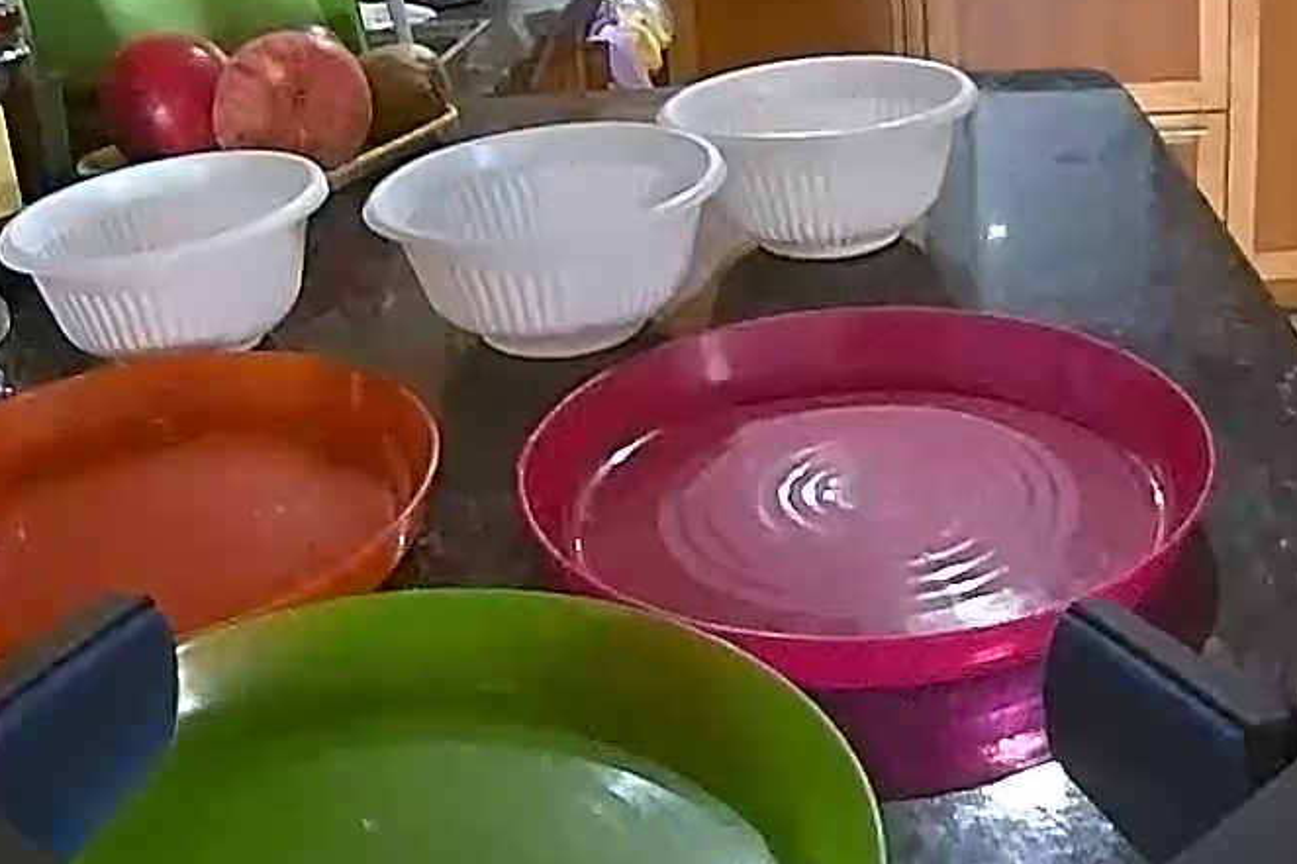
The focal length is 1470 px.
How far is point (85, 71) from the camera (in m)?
0.95
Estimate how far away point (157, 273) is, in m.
0.49
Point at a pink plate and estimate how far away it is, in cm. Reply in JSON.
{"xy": [863, 494], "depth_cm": 40.0}
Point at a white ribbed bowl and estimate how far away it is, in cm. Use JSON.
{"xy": [559, 238], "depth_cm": 47.1}
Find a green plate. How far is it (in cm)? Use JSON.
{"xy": [416, 796], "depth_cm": 29.2}
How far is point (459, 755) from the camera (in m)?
0.30
